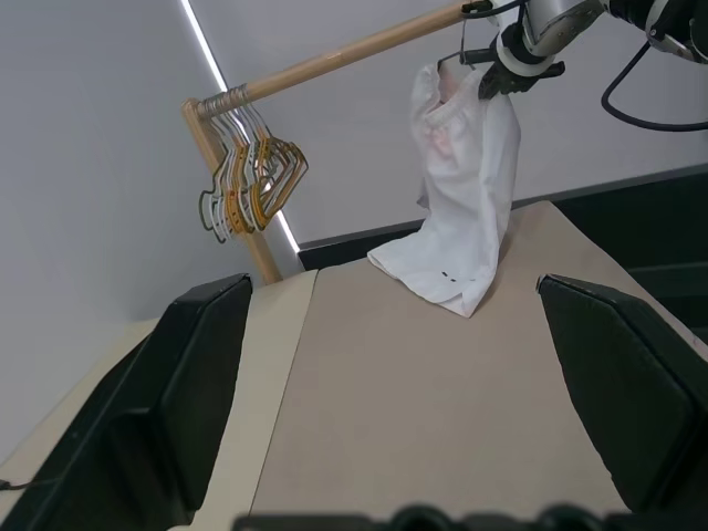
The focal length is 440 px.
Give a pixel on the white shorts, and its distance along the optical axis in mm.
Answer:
(462, 199), 601 mm

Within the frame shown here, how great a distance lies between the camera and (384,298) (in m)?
0.59

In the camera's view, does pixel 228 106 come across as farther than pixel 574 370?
Yes

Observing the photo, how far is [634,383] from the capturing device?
7.1 centimetres

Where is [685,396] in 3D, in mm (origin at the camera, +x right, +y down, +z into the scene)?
(47, 19, 61)

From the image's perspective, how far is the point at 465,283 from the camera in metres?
0.55

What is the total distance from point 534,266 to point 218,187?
0.46m

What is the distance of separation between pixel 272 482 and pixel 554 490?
224 millimetres

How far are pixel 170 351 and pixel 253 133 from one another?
68.0cm

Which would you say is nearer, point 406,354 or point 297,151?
point 406,354

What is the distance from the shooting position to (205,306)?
0.253 feet

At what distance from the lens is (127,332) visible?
793 mm

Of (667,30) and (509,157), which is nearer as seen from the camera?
(667,30)

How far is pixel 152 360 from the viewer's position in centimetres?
6.7

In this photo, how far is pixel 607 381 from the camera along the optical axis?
0.255 feet

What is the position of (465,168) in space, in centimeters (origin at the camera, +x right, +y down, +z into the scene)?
(14.8, -13.0, 57.7)

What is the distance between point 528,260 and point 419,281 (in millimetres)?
141

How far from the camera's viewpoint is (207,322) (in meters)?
0.07
